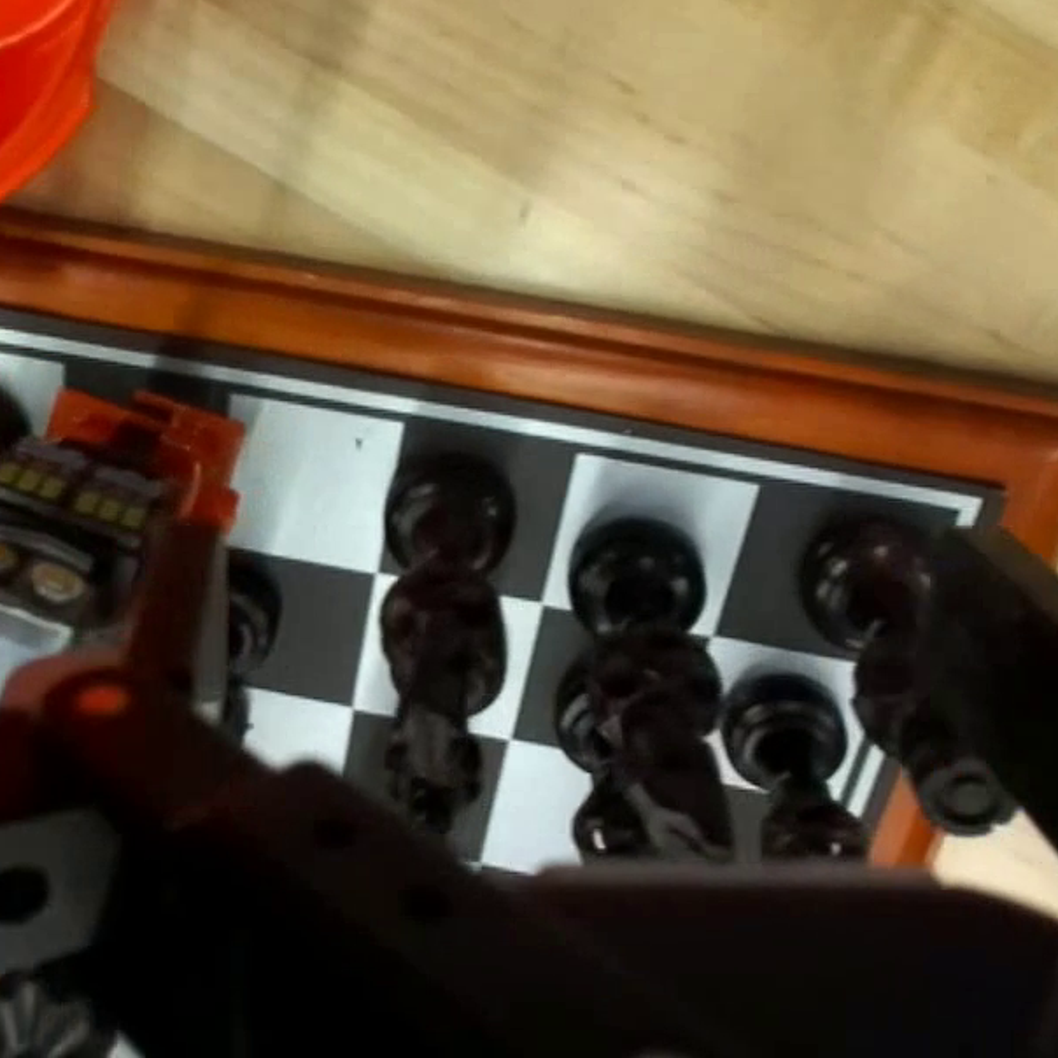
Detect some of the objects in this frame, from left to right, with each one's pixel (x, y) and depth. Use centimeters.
- black chess piece: [442, 629]; 23.2 cm
- black chess piece: [458, 510]; 28.0 cm
- black chess piece: [626, 573]; 28.0 cm
- black chess piece: [638, 712]; 23.7 cm
- black chess piece: [783, 734]; 29.1 cm
- black chess piece: [862, 578]; 27.4 cm

